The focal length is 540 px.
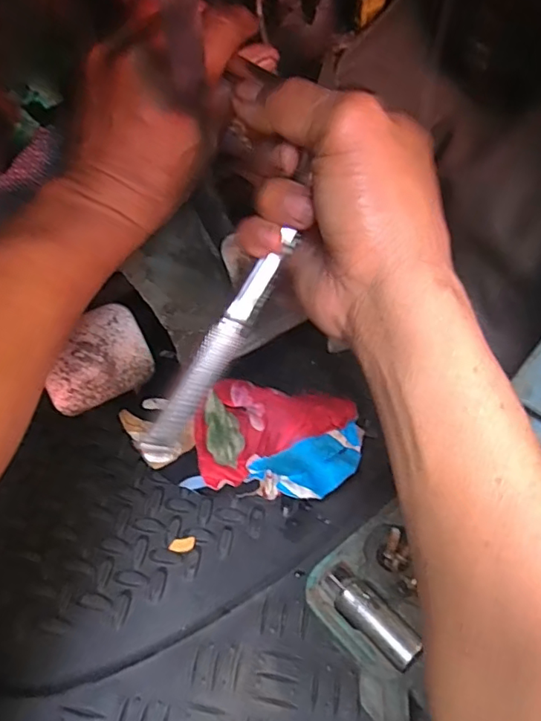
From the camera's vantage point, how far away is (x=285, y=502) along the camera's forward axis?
0.40m

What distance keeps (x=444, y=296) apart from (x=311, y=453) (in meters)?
0.20

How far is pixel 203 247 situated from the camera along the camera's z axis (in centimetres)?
36.7

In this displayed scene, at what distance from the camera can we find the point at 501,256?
1.502 feet

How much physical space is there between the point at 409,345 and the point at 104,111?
19.2cm

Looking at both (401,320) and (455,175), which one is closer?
(401,320)

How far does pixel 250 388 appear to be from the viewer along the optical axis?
404 millimetres

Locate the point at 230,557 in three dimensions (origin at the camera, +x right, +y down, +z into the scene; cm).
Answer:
(-2.7, 13.6, 36.9)

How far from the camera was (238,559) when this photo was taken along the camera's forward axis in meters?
0.37

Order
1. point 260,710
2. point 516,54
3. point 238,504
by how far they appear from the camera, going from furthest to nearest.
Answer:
point 516,54
point 238,504
point 260,710

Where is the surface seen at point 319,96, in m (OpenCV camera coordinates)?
(0.019, -0.101, 0.206)

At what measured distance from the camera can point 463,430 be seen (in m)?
0.19

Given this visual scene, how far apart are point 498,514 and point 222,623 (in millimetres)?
223

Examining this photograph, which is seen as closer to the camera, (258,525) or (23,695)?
(23,695)

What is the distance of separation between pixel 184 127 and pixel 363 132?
9.9 centimetres

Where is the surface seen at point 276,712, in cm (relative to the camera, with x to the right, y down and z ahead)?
(0.3, 19.5, 29.7)

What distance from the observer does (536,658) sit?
16.4 cm

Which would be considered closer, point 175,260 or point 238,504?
point 175,260

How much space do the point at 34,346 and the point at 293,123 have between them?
14.0cm

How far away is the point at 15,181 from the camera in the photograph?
312mm

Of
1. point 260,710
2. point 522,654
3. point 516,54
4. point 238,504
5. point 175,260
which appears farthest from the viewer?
point 516,54

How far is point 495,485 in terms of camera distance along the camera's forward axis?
0.18 meters

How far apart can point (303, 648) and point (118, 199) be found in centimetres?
27.7
